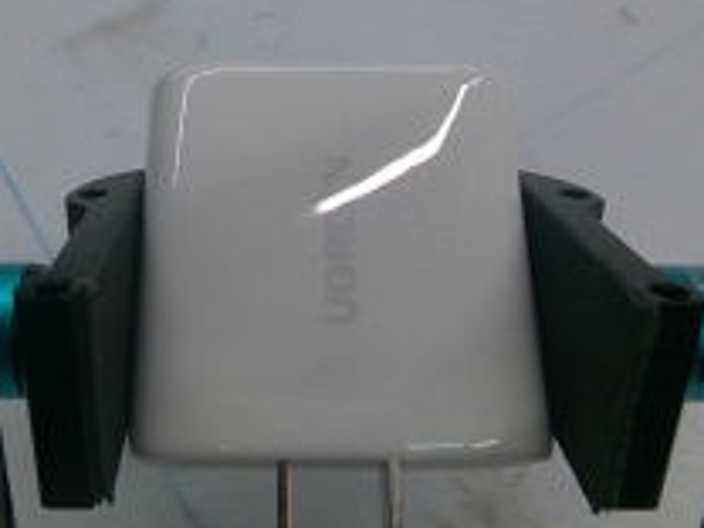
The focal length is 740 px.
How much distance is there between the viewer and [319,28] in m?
0.176

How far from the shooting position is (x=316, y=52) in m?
0.173

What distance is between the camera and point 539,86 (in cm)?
17.2

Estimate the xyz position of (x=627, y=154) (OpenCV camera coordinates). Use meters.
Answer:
(0.059, -0.024, 0.167)

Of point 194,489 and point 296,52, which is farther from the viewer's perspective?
point 296,52

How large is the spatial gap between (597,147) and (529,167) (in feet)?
0.052

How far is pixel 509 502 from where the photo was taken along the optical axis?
140 millimetres

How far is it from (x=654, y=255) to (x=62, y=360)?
12.6cm

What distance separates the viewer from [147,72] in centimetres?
16.9

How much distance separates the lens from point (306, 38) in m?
0.174

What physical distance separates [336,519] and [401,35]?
10.9cm

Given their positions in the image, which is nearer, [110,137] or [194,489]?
[194,489]

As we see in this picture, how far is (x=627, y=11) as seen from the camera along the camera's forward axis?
181mm

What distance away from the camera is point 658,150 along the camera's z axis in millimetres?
168

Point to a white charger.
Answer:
[330, 272]

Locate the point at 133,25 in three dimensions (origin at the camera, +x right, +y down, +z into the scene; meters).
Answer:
(-0.054, -0.059, 0.174)
